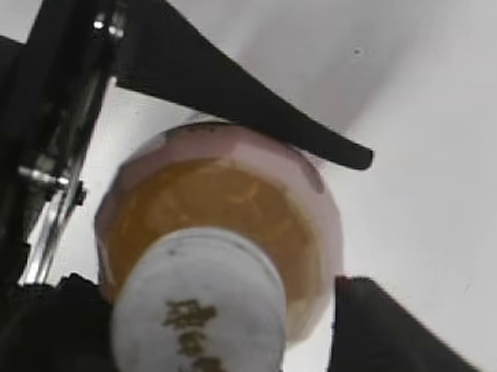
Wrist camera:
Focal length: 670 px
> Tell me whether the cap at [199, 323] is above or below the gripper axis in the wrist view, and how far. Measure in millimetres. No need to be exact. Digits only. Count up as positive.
+7
